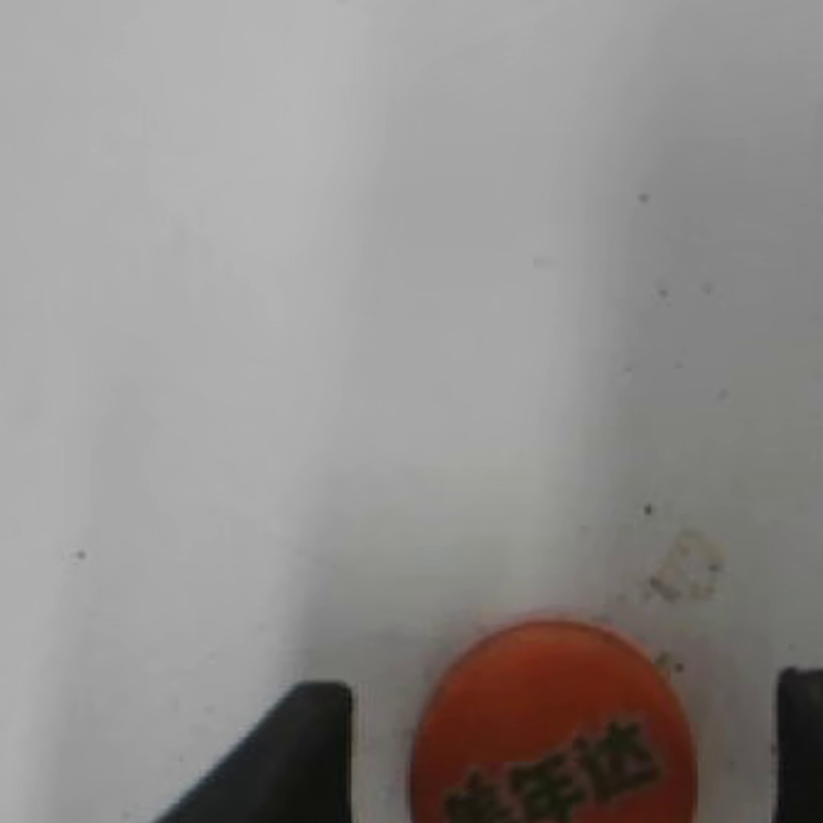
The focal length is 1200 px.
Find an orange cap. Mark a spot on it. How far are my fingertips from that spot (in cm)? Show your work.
Where the fingertips would meet: at (566, 772), depth ≈ 12.1 cm
Orange cap: at (553, 780), depth ≈ 11.7 cm
Ahead = object depth - fingertip depth = 11.7 - 12.1 = -0.4 cm
Right of the fingertips ≈ -0.1 cm
Down from the fingertips ≈ 0.0 cm
Total distance = sqrt(ahead^2 + right^2 + down^2) = sqrt((-0.4)^2 + (-0.1)^2 + 0.0^2) = 0.4 cm
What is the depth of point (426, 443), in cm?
12.7
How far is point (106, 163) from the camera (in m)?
0.13
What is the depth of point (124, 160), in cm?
12.9
